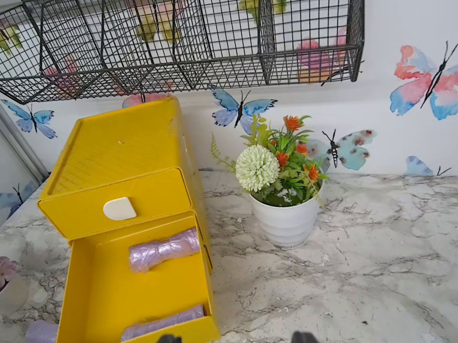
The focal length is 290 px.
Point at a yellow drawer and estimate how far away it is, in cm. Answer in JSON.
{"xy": [112, 298], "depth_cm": 41.4}
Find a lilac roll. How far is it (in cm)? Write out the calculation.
Location: (181, 245)
Endpoints: (129, 262), (198, 241)
Span in the image = √((198 − 129)² + (262 − 241)²) = 72 px
Actual span ≈ 10.2 cm
Distance = focal length × actual span ÷ span in the image = 290 × 10.2 ÷ 72 = 41.1 cm
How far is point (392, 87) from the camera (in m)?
0.49
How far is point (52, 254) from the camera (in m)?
0.61
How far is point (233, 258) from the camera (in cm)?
52.6
